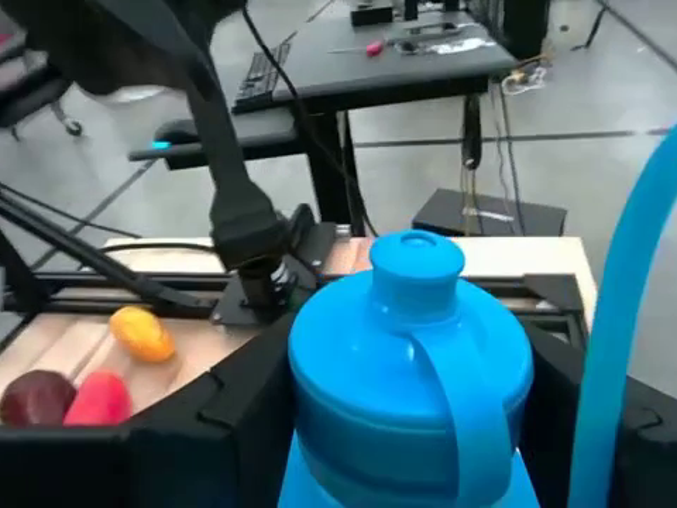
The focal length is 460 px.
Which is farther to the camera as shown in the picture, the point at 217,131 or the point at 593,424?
the point at 217,131

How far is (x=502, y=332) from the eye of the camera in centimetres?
8.6

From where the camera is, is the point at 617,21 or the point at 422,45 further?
the point at 617,21

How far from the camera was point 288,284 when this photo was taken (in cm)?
58.3

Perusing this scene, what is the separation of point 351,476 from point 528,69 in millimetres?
3952

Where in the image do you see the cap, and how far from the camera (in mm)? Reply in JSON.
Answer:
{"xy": [329, 370], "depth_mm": 76}

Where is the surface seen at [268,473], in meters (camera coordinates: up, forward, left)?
(-0.037, 0.078, 0.012)

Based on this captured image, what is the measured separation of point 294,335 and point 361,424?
0.024 meters

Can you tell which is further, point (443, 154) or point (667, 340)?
point (443, 154)

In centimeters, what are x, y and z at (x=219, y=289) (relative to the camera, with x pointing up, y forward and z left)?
(-5.1, 65.7, 16.9)

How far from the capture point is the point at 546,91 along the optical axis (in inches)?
120.41

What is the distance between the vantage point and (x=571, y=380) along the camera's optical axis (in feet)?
0.235

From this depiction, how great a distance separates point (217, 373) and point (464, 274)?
1.804ft

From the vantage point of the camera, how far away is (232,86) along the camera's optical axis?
1.195 m

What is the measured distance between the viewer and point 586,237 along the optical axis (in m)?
1.859

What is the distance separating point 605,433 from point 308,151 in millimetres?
928

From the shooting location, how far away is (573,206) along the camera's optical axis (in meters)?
2.037

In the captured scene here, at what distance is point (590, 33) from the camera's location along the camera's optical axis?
3696mm
